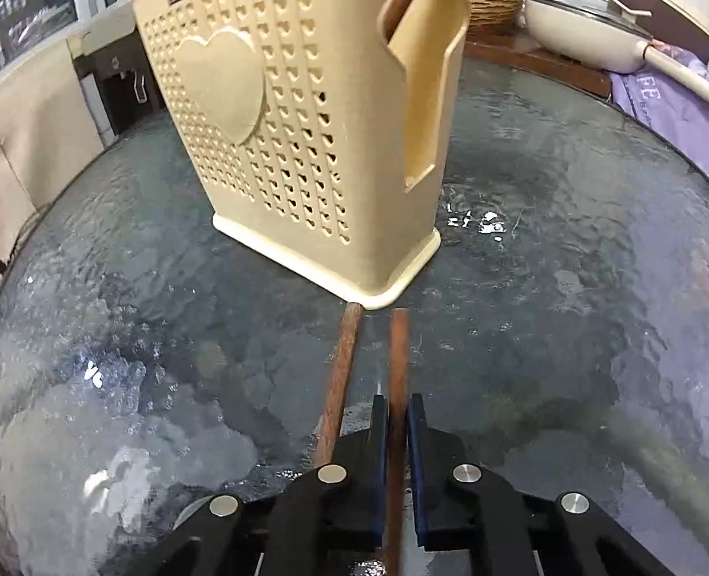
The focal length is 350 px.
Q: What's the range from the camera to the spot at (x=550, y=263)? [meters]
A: Its depth is about 0.169 m.
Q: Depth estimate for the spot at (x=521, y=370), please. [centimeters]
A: That's 13.3 cm.
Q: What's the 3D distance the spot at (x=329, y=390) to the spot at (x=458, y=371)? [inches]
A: Just about 2.1 in.
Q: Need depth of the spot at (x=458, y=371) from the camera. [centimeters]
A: I'd estimate 13.7 cm.
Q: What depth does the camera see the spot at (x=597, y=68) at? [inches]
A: The depth is 18.4 in.
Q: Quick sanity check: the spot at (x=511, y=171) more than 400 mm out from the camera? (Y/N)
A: N.
